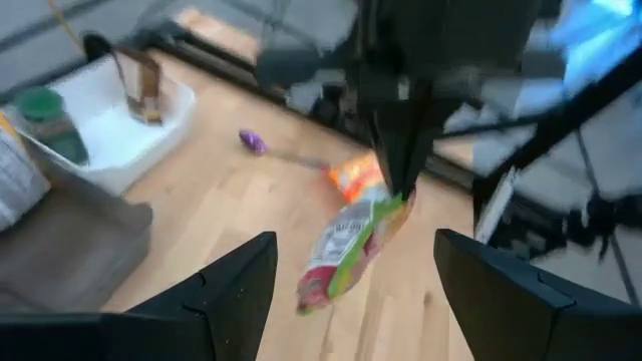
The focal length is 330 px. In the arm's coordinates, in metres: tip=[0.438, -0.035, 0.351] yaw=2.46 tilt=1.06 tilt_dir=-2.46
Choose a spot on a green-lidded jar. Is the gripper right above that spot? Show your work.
Green-lidded jar: at (38, 101)
Spot straight below the gripper: below the image
Gap right in the image ~ -0.270 m
Gap up in the image ~ 0.247 m
Image right, in the arm's axes = (cos(yaw), sin(yaw)) = (cos(2.46), sin(2.46)) = (-0.777, 0.630)
Image up, in the arm's axes = (-sin(yaw), cos(yaw)) = (-0.630, -0.777)
Move = gap right * image right + gap up * image up = -0.270 * (-0.777, 0.630) + 0.247 * (-0.630, -0.777) = (0.054, -0.362) m
Goal = tip + move = (0.438, -0.035) + (0.054, -0.362) = (0.492, -0.397) m
Distance to move = sqrt(0.054**2 + (-0.362)**2) = 0.366 m
Lined up (within 0.02 m)? 0.366 >= 0.02, so no
